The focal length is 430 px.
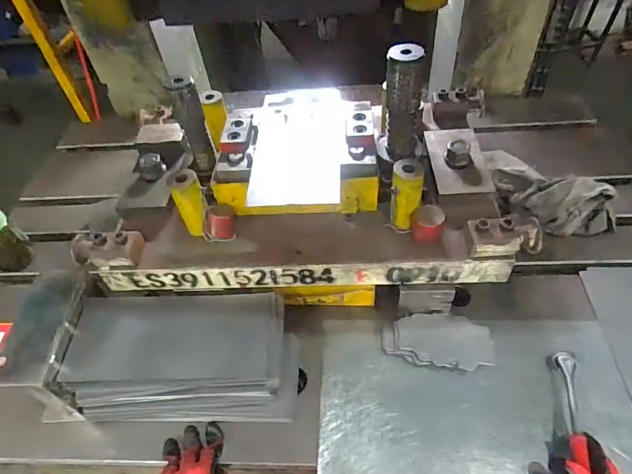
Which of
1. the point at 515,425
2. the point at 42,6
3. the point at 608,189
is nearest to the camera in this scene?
the point at 515,425

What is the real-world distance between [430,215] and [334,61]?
2.08 meters

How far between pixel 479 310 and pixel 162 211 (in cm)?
51.9

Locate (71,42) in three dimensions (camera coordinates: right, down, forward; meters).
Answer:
(-0.660, -0.525, 1.163)

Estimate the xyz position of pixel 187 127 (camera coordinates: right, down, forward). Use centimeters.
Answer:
(-18.4, -15.7, 61.6)

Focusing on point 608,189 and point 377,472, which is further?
point 608,189

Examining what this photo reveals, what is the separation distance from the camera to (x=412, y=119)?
599 mm

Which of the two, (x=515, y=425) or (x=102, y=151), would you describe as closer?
(x=515, y=425)

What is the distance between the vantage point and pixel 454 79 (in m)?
1.02

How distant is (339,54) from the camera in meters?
2.40

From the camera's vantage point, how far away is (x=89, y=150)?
1.09 m

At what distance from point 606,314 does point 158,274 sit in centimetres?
66.7

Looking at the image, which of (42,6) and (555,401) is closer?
(555,401)

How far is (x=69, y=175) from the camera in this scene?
3.543 feet

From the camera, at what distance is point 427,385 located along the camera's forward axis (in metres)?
0.58

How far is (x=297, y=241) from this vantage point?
0.63m

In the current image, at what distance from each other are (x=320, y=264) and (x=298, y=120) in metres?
0.23

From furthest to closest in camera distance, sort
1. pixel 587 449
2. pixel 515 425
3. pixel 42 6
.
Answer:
pixel 42 6 → pixel 515 425 → pixel 587 449

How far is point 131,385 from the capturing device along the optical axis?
0.57 meters

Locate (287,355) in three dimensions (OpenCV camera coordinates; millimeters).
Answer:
(-43, 176, 638)

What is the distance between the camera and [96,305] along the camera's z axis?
1.897 ft

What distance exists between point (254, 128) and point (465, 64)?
0.59 metres

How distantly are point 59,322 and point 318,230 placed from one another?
14.59 inches
